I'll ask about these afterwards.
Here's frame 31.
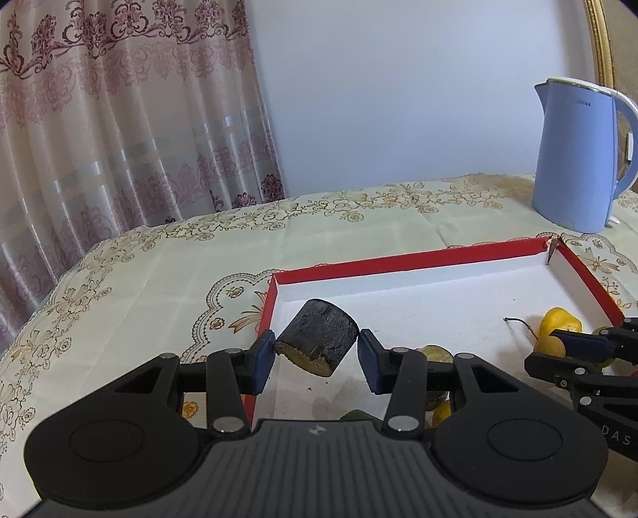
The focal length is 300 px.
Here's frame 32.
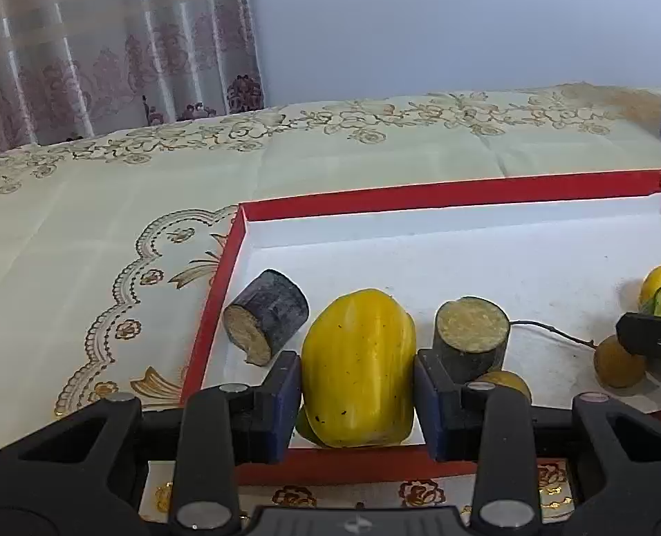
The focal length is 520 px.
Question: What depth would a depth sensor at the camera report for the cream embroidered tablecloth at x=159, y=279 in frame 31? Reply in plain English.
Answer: Roughly 39 centimetres.

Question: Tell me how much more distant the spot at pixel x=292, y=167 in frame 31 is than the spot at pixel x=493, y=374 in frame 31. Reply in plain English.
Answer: Depth difference is 116 centimetres.

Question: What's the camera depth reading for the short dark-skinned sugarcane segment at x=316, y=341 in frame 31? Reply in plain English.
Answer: Roughly 14 centimetres.

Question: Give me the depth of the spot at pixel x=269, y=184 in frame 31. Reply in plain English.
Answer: 128 centimetres, roughly.

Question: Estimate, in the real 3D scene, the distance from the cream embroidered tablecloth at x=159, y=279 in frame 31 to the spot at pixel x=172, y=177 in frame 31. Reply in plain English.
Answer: Estimated: 56 centimetres.

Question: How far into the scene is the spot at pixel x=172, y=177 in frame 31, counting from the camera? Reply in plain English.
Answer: 81 centimetres.

